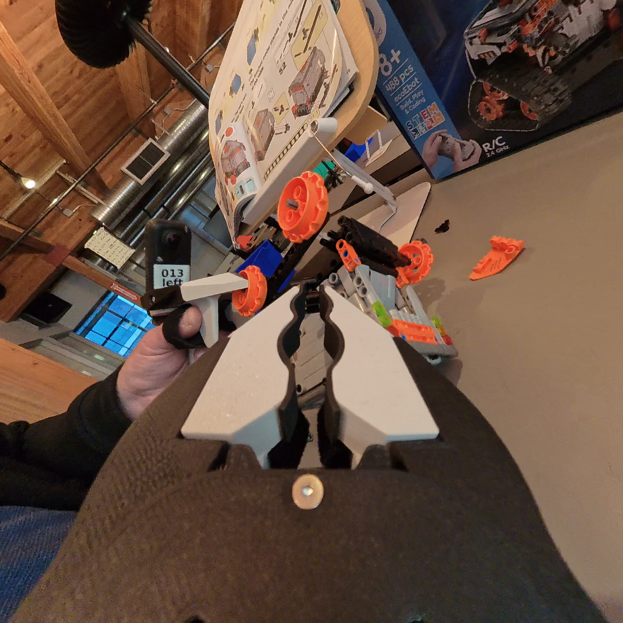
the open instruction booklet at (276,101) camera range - 33.4 cm
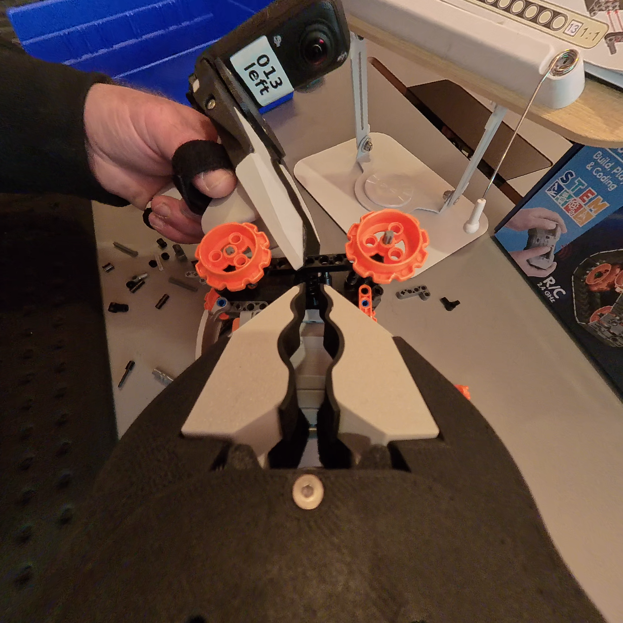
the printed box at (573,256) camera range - 24.3 cm
